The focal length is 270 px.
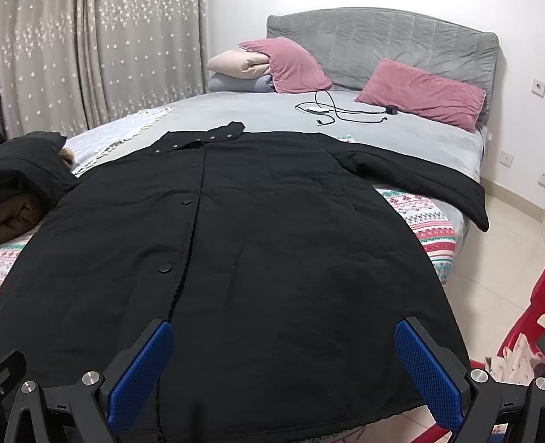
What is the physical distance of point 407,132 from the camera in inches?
34.37

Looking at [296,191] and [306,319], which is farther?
[296,191]

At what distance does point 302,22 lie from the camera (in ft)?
5.36

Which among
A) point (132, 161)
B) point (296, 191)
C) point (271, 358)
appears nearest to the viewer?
point (271, 358)

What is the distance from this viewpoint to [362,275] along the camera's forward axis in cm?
24.4

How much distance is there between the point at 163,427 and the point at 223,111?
123.2cm

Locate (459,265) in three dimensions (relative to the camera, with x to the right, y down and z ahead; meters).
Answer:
(0.760, 0.164, 0.871)

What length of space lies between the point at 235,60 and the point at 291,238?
163.6 centimetres

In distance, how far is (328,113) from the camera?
3.526 ft

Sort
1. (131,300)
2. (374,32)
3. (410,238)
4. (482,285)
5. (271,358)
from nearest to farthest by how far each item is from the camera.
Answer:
(271,358), (131,300), (410,238), (482,285), (374,32)

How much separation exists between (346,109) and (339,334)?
1.21 meters

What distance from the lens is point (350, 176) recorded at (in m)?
0.44

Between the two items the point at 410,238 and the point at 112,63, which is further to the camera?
the point at 112,63

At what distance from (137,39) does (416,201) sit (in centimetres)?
265.5

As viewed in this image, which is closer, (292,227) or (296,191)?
(292,227)

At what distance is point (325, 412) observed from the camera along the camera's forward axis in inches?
5.28

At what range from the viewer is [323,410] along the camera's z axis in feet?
0.44

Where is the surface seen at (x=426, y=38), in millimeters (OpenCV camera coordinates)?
(908, -1156, 1133)

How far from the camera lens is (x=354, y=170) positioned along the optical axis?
47.1cm

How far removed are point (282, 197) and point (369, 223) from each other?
5.10 inches

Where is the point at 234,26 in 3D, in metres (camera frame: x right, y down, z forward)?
(-0.405, -1.955, 2.114)

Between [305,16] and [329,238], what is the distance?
6.838 feet

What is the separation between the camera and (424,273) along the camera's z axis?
0.25 metres
